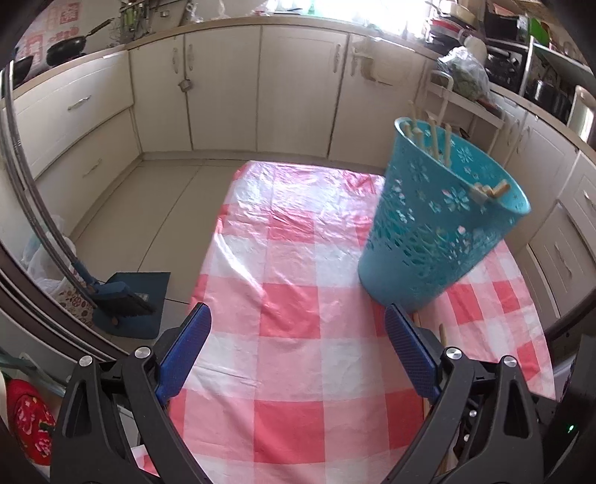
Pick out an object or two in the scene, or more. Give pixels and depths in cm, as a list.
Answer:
- blue basket (440, 223): 12.3 cm

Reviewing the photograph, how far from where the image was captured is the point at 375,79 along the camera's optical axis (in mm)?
698

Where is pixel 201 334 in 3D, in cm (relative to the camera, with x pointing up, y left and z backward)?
(-4.4, 4.5, -9.7)

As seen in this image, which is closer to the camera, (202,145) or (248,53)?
(248,53)

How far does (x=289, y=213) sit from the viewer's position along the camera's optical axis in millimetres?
291

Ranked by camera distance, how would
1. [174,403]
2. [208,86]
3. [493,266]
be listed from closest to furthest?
[174,403]
[493,266]
[208,86]

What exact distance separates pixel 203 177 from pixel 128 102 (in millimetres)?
636

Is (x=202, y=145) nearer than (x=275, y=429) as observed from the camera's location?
No

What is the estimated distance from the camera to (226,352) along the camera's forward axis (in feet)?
0.556

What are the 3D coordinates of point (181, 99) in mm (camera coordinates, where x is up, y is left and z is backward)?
(704, 568, -866)

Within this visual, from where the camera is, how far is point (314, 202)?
1.021 feet

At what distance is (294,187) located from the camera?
1.079ft

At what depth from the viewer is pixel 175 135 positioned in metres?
1.023

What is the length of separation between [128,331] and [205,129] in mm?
982

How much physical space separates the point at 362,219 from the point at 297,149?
0.910 m

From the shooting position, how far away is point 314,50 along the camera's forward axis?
710 mm

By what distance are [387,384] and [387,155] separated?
1.139 m

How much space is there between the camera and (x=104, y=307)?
401mm
